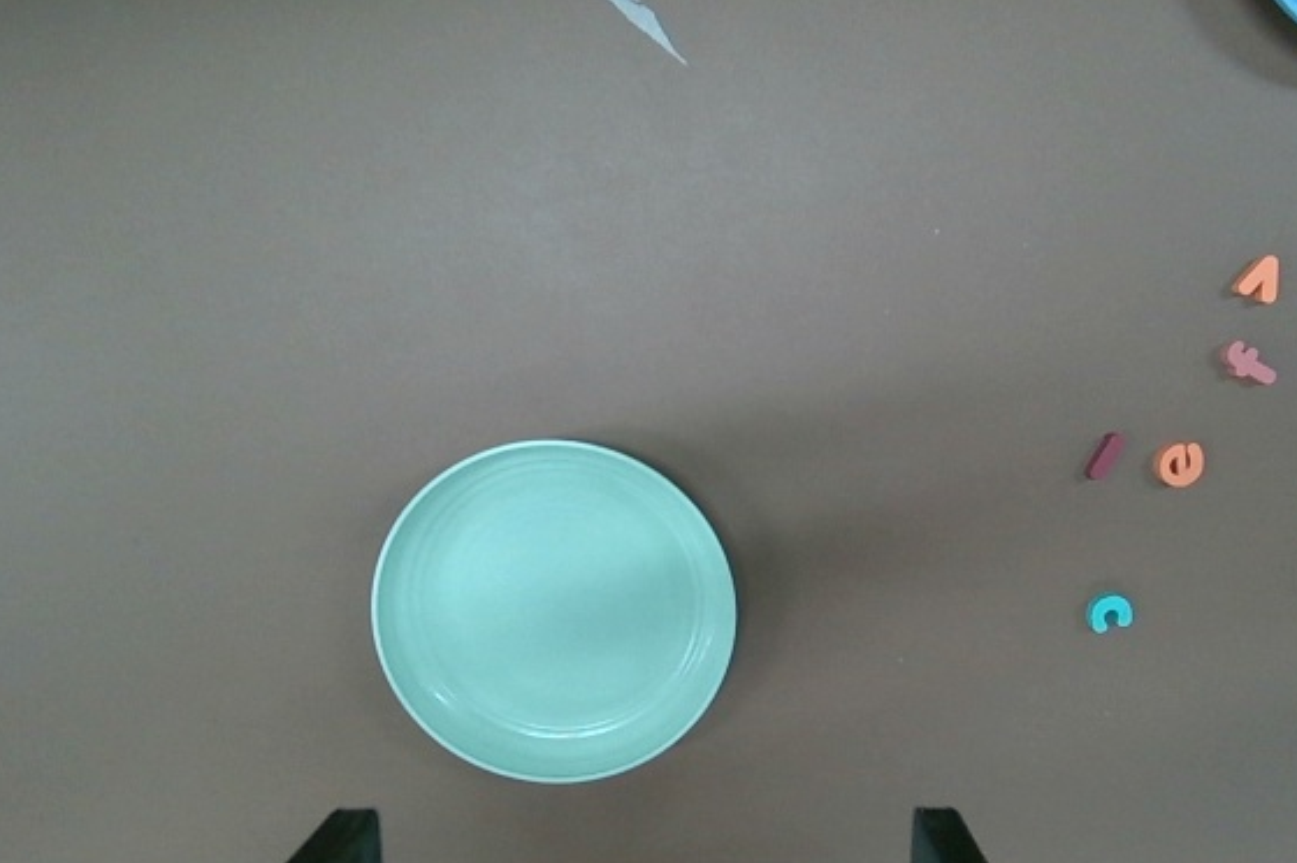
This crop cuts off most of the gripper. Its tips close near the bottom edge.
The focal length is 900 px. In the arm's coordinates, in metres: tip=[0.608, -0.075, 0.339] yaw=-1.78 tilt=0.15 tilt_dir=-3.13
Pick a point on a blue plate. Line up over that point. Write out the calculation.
Blue plate: pixel (551, 581)
Where the gripper would land: (666, 457)
Gap right in the picture ≈ -0.067 m
Gap up in the picture ≈ -0.067 m
Picture right, in the arm's axes = (cos(yaw), sin(yaw)) = (cos(-1.78), sin(-1.78)) = (-0.208, -0.978)
Picture up, in the arm's axes = (-sin(yaw), cos(yaw)) = (0.978, -0.208)
Move = gap right * picture right + gap up * picture up = -0.067 * (-0.208, -0.978) + (-0.067) * (0.978, -0.208) = (-0.052, 0.079) m
Goal = tip + move = (0.608, -0.075) + (-0.052, 0.079) = (0.556, 0.004) m
Distance to move = sqrt((-0.052)^2 + 0.079^2) = 0.095 m
Already lined up (within 0.02 m)? 0.095 >= 0.02, so no
